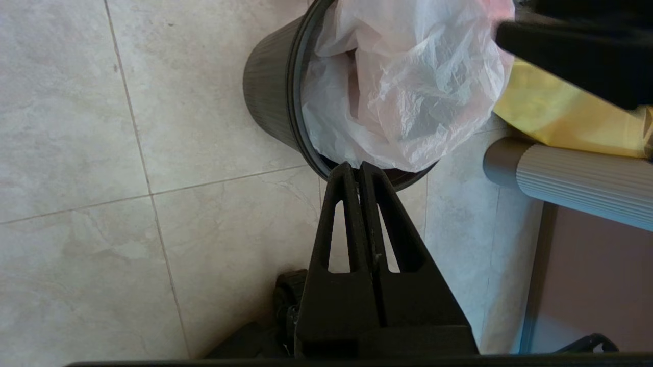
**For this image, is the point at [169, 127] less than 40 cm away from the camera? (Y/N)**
N

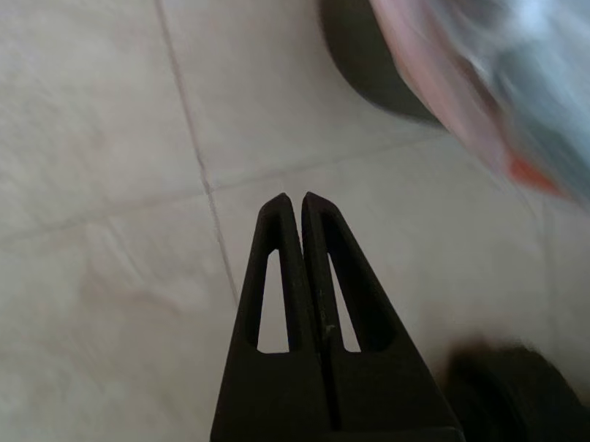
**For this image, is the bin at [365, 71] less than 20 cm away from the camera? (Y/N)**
N

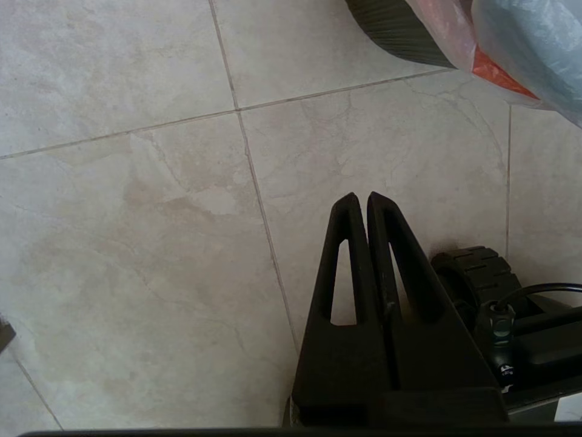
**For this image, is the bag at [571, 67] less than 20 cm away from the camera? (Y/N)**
Y

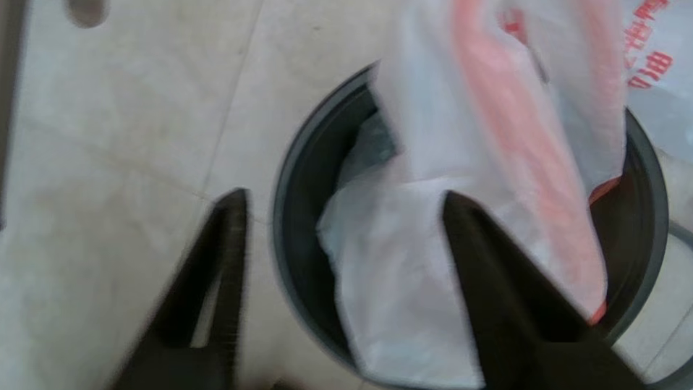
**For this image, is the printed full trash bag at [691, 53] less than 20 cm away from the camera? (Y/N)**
N

